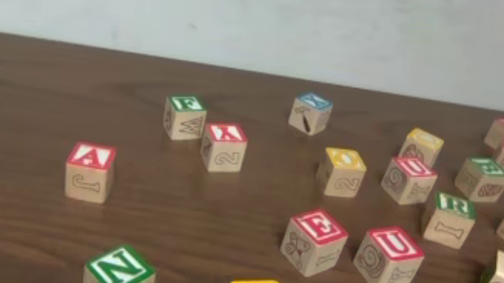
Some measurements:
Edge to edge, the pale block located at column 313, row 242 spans 0.045 metres.
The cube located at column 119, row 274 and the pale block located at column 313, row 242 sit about 0.128 metres from each other.
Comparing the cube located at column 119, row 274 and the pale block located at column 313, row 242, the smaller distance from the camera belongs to the cube.
